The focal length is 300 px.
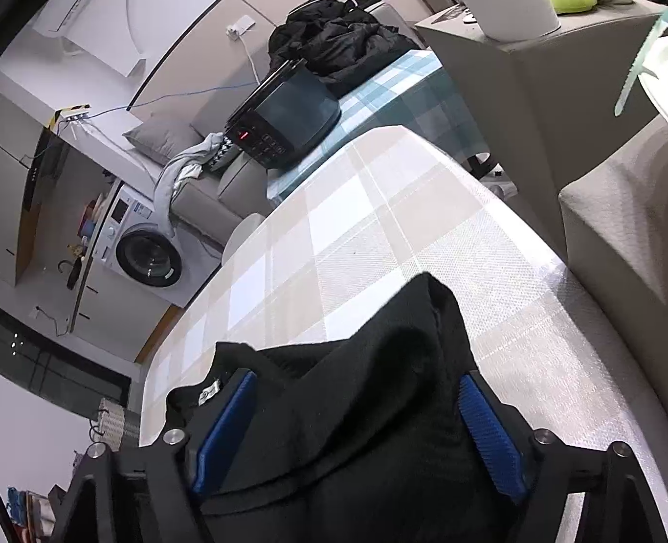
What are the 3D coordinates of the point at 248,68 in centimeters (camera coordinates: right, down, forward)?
(-68.3, -157.5, 186.9)

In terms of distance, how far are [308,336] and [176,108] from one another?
2.494 m

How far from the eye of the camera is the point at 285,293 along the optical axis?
314mm

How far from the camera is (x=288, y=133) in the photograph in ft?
2.435

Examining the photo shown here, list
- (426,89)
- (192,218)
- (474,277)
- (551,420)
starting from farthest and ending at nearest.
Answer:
(192,218)
(426,89)
(474,277)
(551,420)

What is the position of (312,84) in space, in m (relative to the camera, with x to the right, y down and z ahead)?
(-0.069, -0.535, 0.739)

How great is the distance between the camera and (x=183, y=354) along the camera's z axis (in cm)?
46.0

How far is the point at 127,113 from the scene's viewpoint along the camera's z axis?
174.4 centimetres

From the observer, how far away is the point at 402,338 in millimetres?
144

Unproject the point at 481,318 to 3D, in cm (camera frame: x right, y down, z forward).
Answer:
(8.5, 2.6, 15.8)

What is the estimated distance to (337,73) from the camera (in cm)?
89.0

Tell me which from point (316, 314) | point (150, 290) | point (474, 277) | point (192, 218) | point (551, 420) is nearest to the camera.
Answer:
point (551, 420)

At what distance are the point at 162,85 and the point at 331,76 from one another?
1.837 meters

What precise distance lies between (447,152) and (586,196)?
0.742 meters

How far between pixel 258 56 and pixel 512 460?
8.295 ft

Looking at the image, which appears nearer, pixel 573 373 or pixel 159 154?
pixel 573 373

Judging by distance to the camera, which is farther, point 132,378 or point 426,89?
point 132,378

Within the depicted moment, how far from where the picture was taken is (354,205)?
30.9 centimetres

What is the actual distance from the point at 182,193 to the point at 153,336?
77.06 inches

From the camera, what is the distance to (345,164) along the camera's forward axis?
37.9 centimetres

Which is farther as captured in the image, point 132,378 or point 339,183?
point 132,378

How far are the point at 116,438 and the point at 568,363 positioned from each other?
2019mm

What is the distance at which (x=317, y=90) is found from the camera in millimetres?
748
